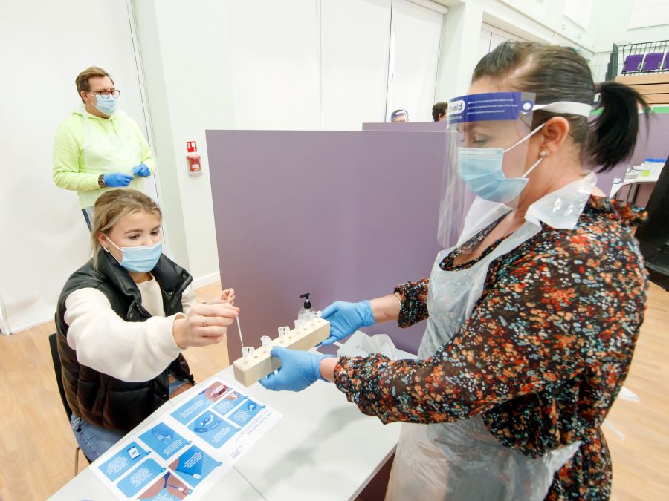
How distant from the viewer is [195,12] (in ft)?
8.28

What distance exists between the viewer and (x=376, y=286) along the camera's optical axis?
1262 millimetres

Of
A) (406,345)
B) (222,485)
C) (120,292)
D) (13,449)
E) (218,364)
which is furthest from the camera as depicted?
(218,364)

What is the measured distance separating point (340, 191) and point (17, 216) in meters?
2.31

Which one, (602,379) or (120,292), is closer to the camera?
(602,379)

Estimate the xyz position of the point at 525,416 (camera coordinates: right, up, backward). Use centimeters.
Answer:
(32, -28, -59)

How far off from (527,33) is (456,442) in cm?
719

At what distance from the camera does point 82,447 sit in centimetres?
104

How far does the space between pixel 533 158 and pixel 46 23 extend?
113 inches

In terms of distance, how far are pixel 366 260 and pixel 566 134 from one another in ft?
2.45

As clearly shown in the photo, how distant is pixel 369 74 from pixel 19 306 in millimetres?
3798

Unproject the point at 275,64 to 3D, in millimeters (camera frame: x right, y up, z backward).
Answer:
(-518, 1638, -3140)

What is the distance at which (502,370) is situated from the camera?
1.71 ft

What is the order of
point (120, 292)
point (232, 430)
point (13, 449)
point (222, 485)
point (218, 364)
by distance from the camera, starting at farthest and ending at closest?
point (218, 364) → point (13, 449) → point (120, 292) → point (232, 430) → point (222, 485)

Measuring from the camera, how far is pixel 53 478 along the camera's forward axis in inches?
57.0

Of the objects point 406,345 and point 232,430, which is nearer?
point 232,430

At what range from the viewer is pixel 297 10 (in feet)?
10.2

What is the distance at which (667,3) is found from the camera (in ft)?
22.3

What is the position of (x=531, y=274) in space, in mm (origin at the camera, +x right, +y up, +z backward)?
(296, -37, -524)

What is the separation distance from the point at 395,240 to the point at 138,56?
255 centimetres

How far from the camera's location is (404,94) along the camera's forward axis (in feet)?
15.2

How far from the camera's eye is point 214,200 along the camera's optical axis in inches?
60.6

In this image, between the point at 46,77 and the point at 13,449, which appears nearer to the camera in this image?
the point at 13,449
